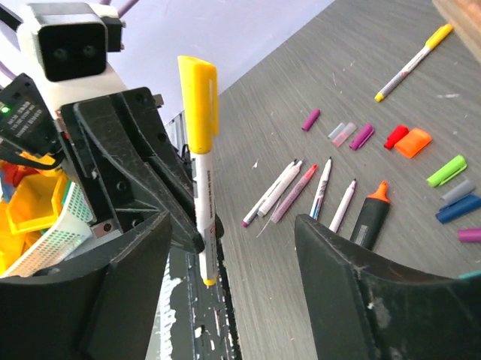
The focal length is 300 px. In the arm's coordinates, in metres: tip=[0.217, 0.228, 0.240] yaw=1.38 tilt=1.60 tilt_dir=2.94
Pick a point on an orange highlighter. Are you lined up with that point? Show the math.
Orange highlighter: at (368, 217)
Spot straight below the gripper: (363, 327)
Error right in the picture: about 0.042 m
Error up in the picture: about 0.106 m
Picture right, in the arm's axes = (cos(yaw), sin(yaw)) = (cos(1.38), sin(1.38)) = (0.190, 0.982)
Picture up, in the arm's axes = (-sin(yaw), cos(yaw)) = (-0.982, 0.190)
Move = error right * picture right + error up * picture up = 0.042 * (0.190, 0.982) + 0.106 * (-0.982, 0.190) = (-0.096, 0.061) m
Goal = tip + move = (0.217, 0.228) + (-0.096, 0.061) = (0.121, 0.289) m
Distance to move = sqrt((-0.096)^2 + 0.061^2) = 0.114 m
Lined up (within 0.02 m)? 0.114 >= 0.02, so no
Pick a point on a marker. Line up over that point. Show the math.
Marker: at (204, 203)
Spot straight below the gripper: (363, 327)
Error right in the picture: about -0.011 m
Error up in the picture: about 0.009 m
Picture right, in the arm's axes = (cos(yaw), sin(yaw)) = (cos(1.38), sin(1.38)) = (0.190, 0.982)
Picture up, in the arm's axes = (-sin(yaw), cos(yaw)) = (-0.982, 0.190)
Move = error right * picture right + error up * picture up = -0.011 * (0.190, 0.982) + 0.009 * (-0.982, 0.190) = (-0.011, -0.009) m
Goal = tip + move = (0.217, 0.228) + (-0.011, -0.009) = (0.206, 0.219) m
Distance to move = sqrt((-0.011)^2 + (-0.009)^2) = 0.014 m
Already lined up (within 0.02 m)? 0.014 < 0.02, so yes
